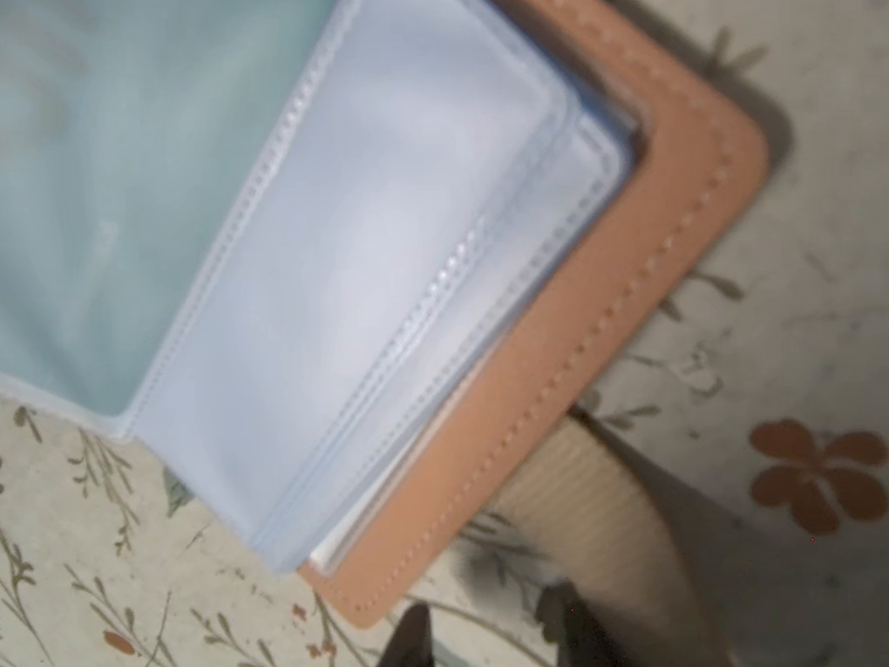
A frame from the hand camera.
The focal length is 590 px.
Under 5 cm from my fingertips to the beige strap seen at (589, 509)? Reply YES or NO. YES
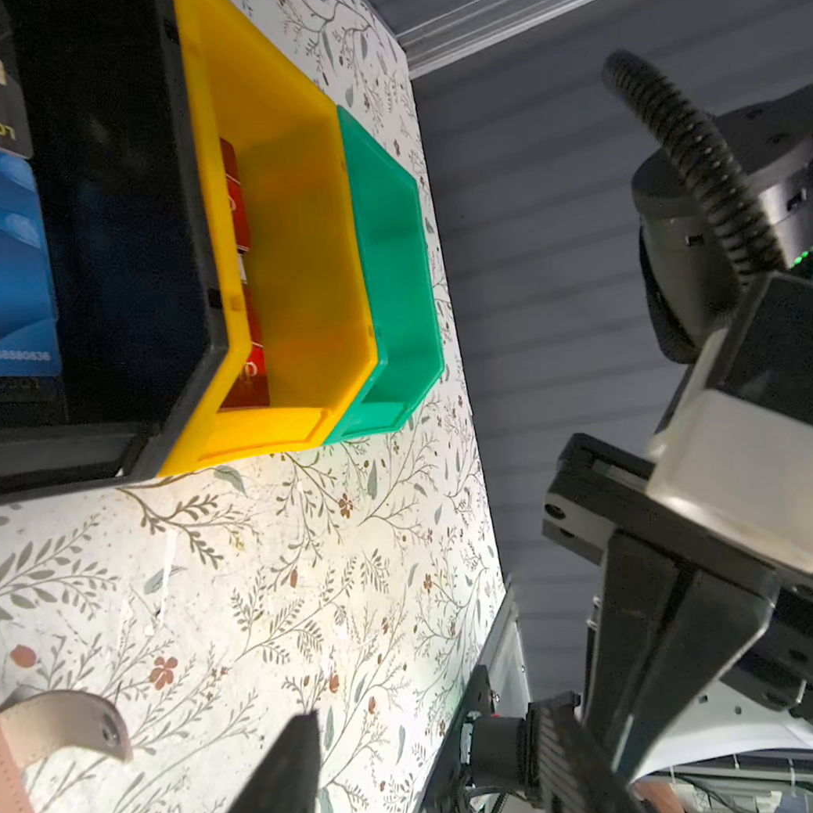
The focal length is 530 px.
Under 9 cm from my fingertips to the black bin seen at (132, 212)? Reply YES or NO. NO
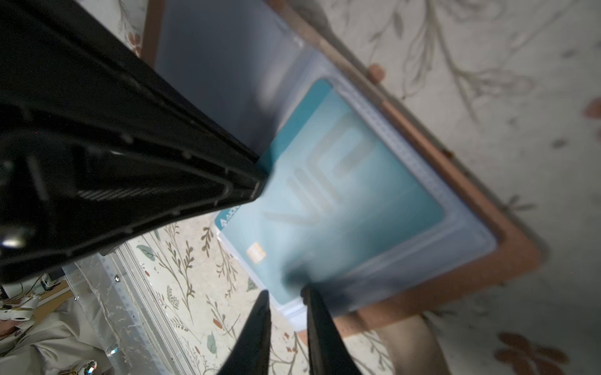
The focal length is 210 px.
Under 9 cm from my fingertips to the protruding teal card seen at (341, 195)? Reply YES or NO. YES
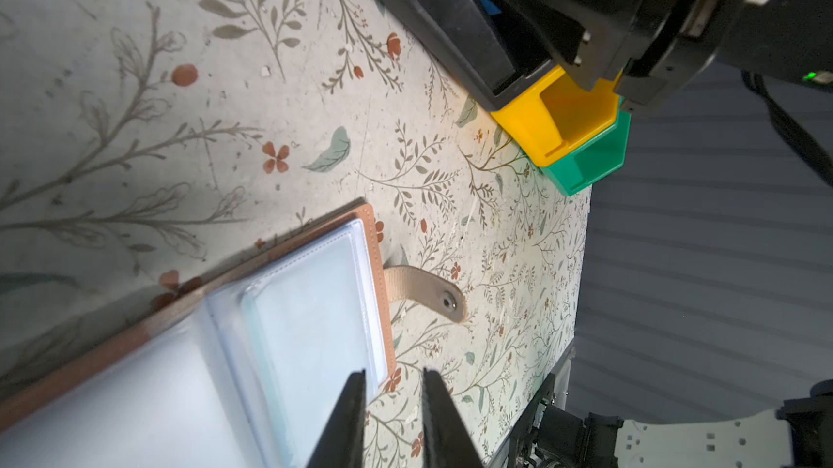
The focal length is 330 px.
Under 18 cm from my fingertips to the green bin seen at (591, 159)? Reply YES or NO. NO
